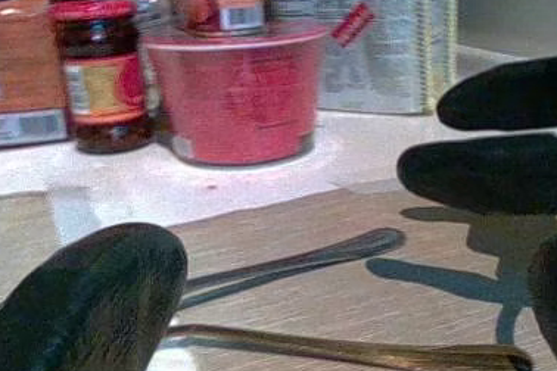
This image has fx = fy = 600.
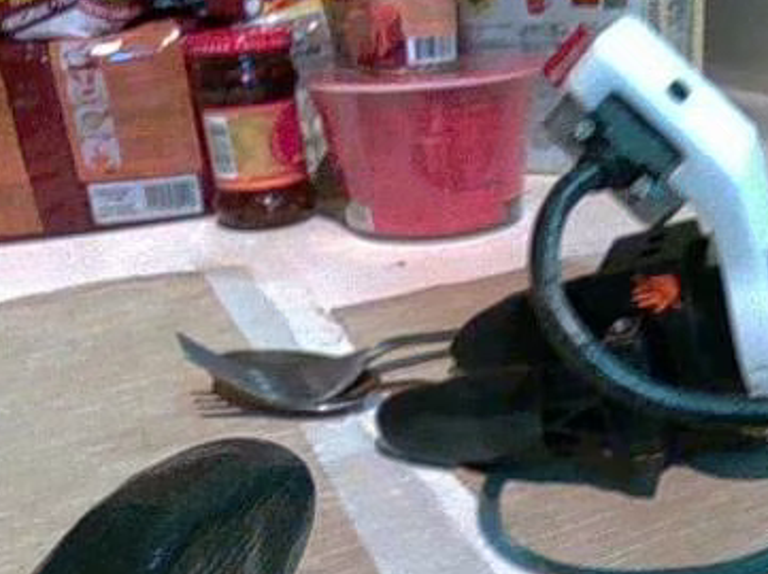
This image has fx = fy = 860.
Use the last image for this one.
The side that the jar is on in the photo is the left.
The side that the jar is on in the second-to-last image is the left.
